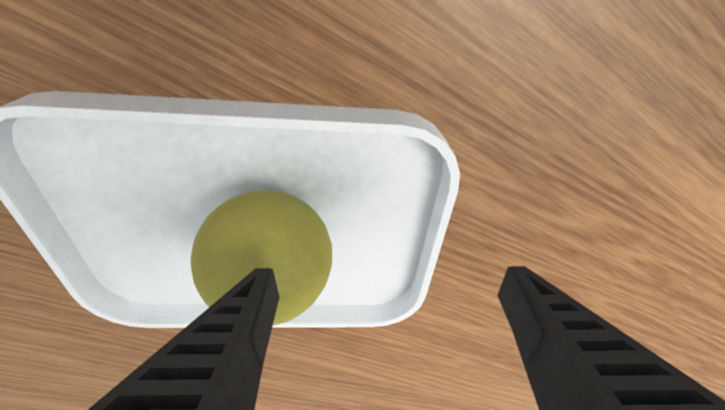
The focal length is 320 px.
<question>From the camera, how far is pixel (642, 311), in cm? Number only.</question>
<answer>27.5</answer>
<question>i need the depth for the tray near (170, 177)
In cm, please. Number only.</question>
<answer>17.0</answer>
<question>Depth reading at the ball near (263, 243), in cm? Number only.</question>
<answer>13.1</answer>
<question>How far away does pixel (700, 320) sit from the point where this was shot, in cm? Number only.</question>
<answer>28.9</answer>
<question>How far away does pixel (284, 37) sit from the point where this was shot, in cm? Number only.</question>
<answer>13.6</answer>
